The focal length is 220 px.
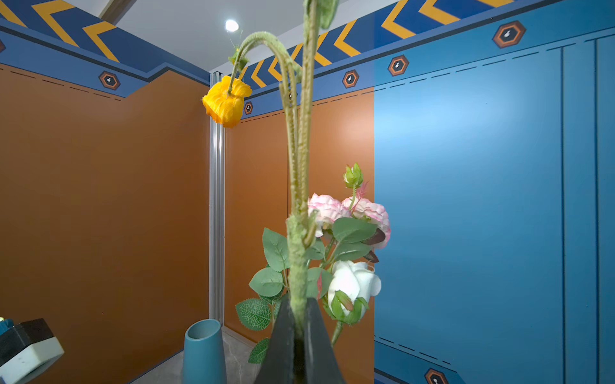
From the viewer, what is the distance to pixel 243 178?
811mm

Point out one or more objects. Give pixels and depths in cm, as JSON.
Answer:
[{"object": "orange poppy stem", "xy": [296, 259], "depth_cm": 8.6}]

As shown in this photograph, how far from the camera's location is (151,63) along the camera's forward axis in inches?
26.02

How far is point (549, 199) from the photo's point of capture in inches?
15.84

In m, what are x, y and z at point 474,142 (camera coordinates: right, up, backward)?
(0.342, 0.096, -0.454)

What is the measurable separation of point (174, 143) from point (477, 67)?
0.861 m

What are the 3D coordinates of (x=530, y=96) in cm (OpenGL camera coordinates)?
(41.1, 16.5, -40.9)

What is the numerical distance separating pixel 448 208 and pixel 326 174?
0.303 m

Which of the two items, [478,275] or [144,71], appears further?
[144,71]

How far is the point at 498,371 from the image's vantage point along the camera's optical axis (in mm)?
446

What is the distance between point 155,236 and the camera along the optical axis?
2.273ft

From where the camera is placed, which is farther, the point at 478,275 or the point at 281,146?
the point at 281,146

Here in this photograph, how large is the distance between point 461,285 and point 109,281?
892mm

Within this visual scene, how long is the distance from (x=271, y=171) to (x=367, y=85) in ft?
1.257

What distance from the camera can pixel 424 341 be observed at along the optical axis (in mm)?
511

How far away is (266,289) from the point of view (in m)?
0.257

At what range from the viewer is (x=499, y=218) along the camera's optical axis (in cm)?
43.8

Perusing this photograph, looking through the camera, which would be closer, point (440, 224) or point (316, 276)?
point (316, 276)
